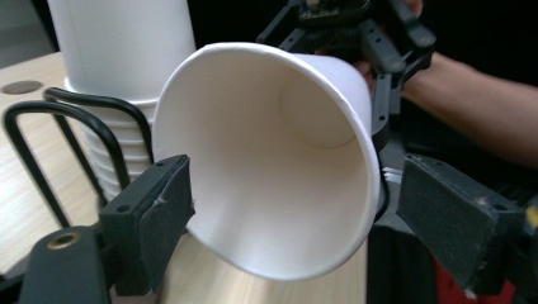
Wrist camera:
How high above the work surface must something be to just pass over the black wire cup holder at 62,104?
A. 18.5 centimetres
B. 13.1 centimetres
B
